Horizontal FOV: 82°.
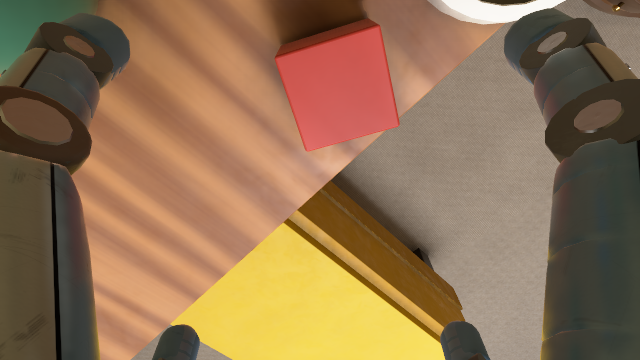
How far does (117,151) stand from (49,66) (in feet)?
0.82

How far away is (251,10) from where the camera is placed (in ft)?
0.88

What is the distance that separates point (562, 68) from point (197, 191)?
0.989ft

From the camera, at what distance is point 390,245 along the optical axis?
44.13 inches

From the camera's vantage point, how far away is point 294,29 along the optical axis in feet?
0.90

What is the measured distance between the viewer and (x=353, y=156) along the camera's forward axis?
0.32 metres

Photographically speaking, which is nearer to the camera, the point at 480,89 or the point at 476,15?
the point at 476,15

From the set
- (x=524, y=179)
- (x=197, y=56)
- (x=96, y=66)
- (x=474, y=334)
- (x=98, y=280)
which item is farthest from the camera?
(x=524, y=179)

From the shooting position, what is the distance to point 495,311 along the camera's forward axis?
1.64 m

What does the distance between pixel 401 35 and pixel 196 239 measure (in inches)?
10.33

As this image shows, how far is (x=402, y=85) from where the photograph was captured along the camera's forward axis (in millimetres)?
295

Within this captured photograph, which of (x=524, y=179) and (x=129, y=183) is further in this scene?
(x=524, y=179)

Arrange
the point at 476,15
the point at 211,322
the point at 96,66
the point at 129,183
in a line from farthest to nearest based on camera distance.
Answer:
the point at 211,322 > the point at 129,183 > the point at 476,15 > the point at 96,66

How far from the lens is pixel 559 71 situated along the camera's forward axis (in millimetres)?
94

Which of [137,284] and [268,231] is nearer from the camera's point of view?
[268,231]

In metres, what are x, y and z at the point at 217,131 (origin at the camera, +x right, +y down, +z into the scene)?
(-0.087, -0.041, 0.310)

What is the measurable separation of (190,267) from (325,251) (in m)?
0.52

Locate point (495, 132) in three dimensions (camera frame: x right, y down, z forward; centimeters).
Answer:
(59.4, -16.1, 124.4)

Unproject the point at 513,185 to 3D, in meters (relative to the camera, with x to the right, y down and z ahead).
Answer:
(0.706, 0.020, 1.341)

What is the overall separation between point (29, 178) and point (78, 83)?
40mm

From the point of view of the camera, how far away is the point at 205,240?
36.3cm

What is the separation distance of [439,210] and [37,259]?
4.666 ft

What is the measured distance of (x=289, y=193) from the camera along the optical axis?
0.34m
